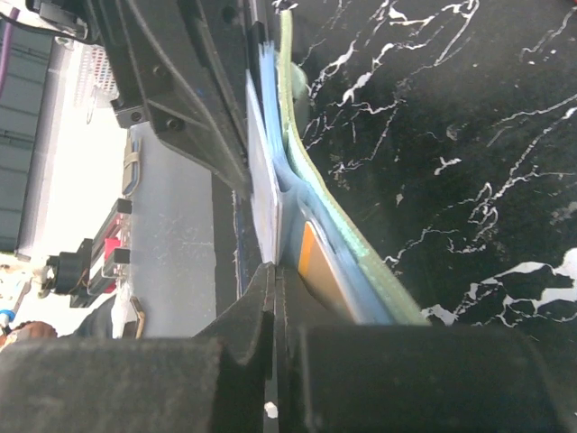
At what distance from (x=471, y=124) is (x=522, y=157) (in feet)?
0.11

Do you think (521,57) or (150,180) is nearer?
(521,57)

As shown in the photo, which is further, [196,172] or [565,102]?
[196,172]

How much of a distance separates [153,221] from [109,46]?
494mm

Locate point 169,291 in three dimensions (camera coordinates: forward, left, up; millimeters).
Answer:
(546, 168, -106)

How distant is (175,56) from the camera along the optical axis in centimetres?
16.7

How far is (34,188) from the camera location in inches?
82.71

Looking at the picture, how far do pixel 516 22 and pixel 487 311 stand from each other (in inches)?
5.64

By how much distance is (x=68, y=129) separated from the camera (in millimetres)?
2302

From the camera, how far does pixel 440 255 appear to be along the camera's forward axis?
0.21 m

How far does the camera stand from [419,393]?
0.04 m

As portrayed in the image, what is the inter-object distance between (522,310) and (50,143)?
257.4cm

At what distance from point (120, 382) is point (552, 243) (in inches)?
7.27

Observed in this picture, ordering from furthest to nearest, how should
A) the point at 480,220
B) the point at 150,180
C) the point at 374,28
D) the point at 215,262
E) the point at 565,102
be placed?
the point at 150,180, the point at 215,262, the point at 374,28, the point at 480,220, the point at 565,102

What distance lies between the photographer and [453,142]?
0.701 ft

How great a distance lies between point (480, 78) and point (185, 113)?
15.4cm

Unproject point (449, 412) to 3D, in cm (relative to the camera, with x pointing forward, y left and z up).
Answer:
(3.4, -1.4, -1.7)

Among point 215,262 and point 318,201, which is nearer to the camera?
point 318,201

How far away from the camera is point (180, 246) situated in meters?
0.54

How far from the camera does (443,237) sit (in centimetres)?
21.0

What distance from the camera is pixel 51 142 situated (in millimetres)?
2236

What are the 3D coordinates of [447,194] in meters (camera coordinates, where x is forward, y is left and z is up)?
(0.212, -0.086, 0.012)

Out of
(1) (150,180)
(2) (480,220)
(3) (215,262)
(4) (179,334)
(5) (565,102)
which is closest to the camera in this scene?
(5) (565,102)
